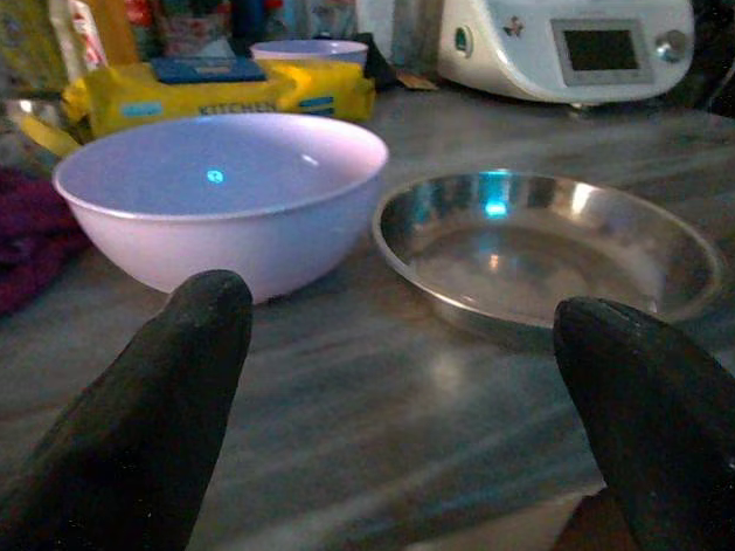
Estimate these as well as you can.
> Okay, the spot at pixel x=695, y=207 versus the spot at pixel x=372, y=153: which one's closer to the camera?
The spot at pixel x=372, y=153.
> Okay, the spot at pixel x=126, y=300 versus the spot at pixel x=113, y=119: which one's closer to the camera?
The spot at pixel x=126, y=300.
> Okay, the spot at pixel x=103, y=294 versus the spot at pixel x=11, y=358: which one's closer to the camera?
The spot at pixel x=11, y=358.
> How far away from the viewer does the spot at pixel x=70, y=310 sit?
215 mm.
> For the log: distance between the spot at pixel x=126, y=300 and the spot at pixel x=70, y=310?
24 mm.
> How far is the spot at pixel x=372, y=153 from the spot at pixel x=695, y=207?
242 mm.
